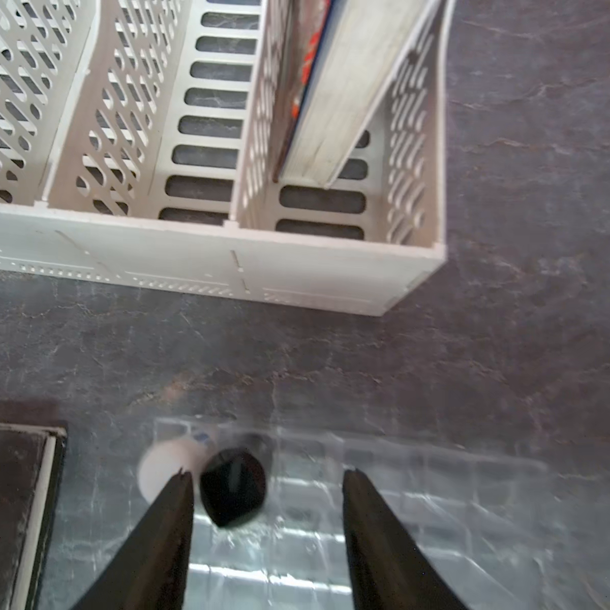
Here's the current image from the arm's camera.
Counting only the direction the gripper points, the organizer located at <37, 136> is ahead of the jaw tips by 8 inches.
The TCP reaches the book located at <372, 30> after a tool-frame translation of 2 inches to the right, 5 inches up and 4 inches forward.
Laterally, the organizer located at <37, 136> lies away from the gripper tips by 6 inches to the left.
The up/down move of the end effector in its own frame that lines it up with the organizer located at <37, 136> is 3 inches up.
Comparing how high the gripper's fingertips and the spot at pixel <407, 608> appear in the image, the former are higher.
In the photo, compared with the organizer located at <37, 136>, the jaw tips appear lower.
